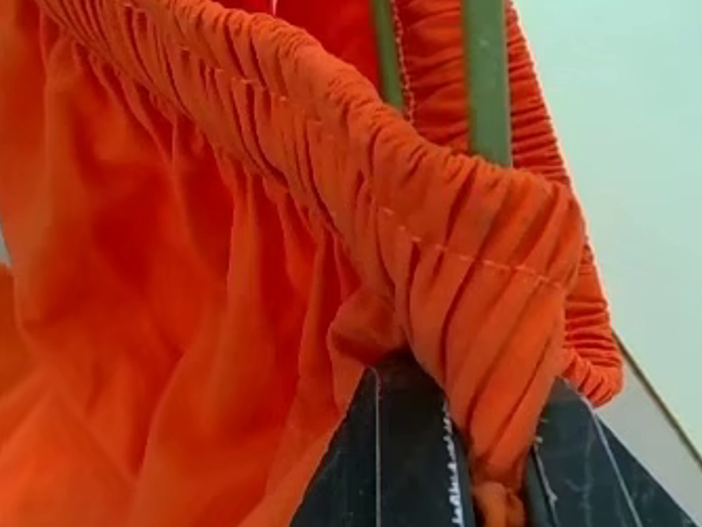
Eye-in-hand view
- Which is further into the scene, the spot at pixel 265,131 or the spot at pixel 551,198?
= spot at pixel 265,131
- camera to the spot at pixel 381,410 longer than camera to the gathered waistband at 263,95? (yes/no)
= No
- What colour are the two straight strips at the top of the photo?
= Green
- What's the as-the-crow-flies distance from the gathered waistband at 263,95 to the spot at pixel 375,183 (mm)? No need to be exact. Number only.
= 25
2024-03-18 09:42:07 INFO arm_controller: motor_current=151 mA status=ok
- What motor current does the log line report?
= 151 mA
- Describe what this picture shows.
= A close-up of a bright orange garment with a gathered elastic edge, held at the bottom by dark gripper fingers, with two green strips behind the edge.
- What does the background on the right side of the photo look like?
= A plain, pale, smooth surface
